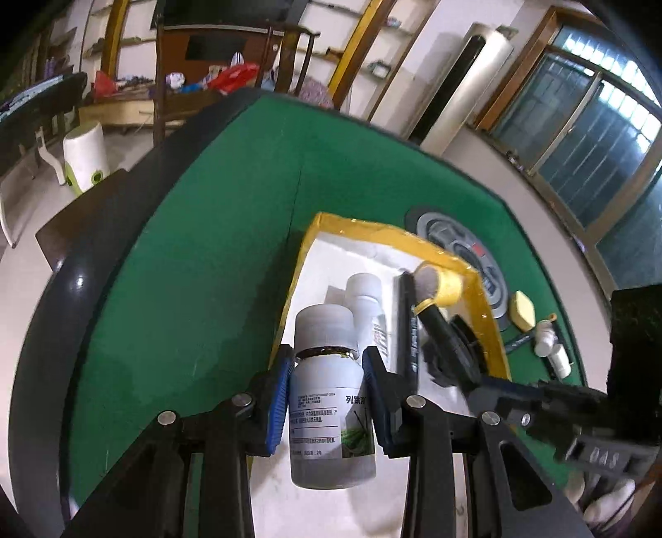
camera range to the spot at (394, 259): 23.0 cm
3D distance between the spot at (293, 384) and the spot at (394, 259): 16.6 cm
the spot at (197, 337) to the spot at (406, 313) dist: 16.2 cm
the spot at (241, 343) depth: 15.9 cm
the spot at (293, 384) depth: 9.7 cm
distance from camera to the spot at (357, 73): 152.5 cm
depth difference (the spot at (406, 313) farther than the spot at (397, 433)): 13.8 cm
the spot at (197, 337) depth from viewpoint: 15.0 cm
